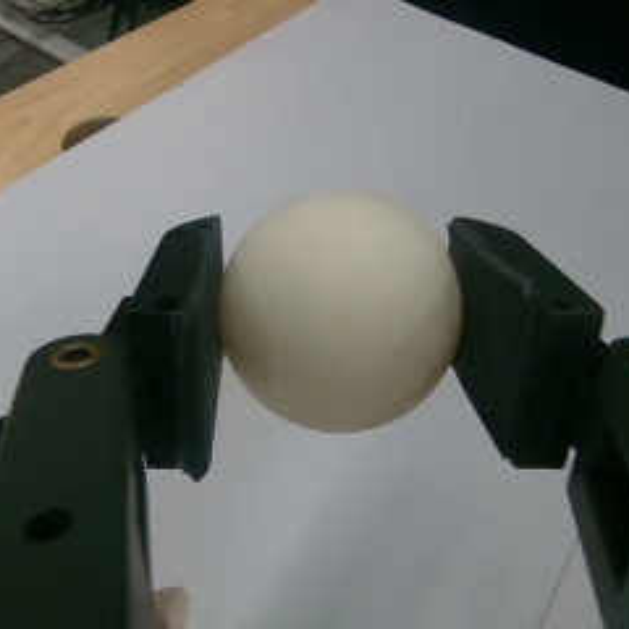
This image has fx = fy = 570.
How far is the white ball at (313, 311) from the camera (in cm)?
10.3
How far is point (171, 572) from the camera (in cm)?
18.4
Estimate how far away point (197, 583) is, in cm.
18.3
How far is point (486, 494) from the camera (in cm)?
20.8
